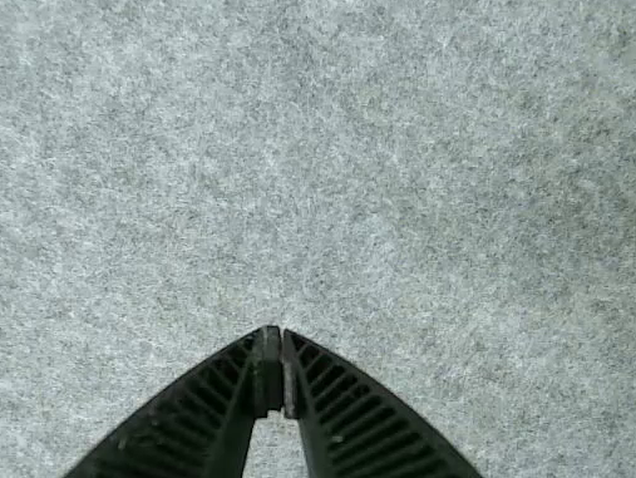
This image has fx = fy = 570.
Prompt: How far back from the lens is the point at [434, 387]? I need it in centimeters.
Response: 24.8 cm.

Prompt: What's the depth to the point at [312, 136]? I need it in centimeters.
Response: 22.5 cm.

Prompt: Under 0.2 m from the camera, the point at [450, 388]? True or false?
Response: False.

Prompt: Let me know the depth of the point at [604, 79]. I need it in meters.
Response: 0.216 m.

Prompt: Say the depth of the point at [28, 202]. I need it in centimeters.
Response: 23.7 cm.

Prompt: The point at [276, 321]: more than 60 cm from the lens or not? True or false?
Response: False.

